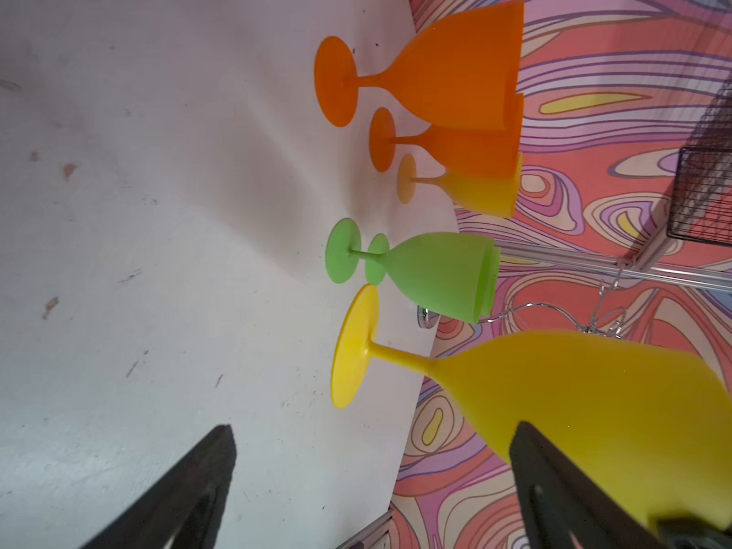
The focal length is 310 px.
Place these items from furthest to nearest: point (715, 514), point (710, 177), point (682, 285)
point (682, 285) > point (710, 177) > point (715, 514)

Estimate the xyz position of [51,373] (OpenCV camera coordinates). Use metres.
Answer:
(-0.162, 0.048, 0.160)

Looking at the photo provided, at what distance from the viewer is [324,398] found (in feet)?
1.31

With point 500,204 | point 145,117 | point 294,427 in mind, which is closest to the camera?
point 145,117

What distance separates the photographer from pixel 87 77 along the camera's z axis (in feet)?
0.50

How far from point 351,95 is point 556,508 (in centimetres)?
35.4

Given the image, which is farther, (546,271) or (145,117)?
(546,271)

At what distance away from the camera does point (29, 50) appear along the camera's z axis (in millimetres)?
134

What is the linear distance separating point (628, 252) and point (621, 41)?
0.54m

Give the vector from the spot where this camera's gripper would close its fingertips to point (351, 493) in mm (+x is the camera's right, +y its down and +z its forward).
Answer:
(-24, 298, 433)

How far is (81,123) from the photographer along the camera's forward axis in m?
0.15

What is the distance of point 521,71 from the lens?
487 millimetres

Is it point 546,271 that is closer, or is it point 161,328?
point 161,328

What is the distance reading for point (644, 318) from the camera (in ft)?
2.46

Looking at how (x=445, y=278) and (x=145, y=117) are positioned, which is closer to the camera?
(x=145, y=117)

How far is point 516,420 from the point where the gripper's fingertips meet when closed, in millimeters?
84

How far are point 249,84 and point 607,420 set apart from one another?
11.20 inches

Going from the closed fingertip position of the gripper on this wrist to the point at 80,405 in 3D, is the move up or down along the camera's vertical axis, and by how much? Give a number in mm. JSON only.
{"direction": "down", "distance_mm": 19}

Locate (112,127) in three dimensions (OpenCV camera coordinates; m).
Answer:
(-0.135, -0.073, 0.163)

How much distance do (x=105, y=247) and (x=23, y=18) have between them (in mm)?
96

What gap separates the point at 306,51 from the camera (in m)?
0.27

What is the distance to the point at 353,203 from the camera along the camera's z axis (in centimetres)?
37.9

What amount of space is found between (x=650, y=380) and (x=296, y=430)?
329mm

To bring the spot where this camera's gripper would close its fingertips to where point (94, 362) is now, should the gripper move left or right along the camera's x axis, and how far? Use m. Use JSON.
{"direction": "left", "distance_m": 0.154}

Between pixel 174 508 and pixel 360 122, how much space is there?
0.36m

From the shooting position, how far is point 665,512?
0.402 feet

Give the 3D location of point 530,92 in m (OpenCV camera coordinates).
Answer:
(0.278, -0.288, 0.512)
